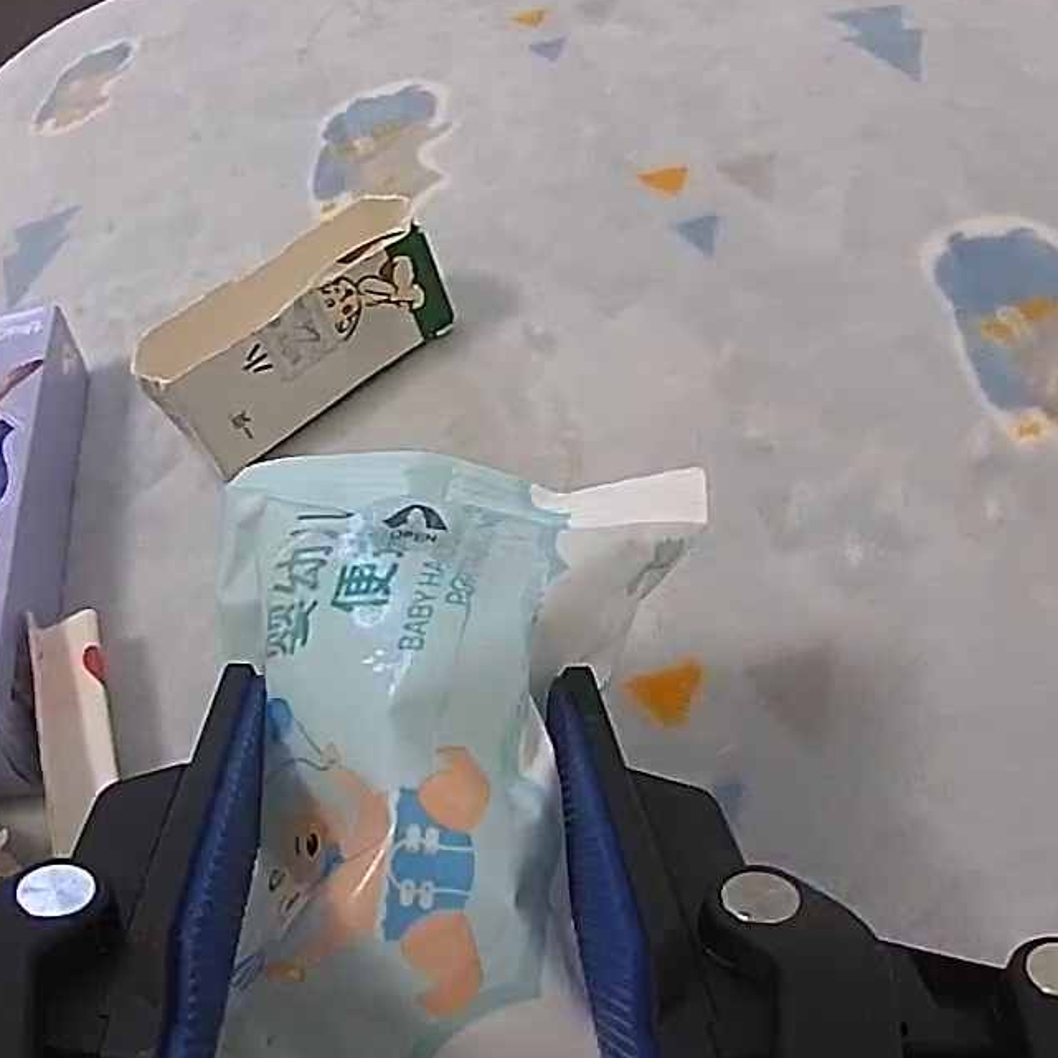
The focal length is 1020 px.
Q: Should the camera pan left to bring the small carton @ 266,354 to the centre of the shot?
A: yes
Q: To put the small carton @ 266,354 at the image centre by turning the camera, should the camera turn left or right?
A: left
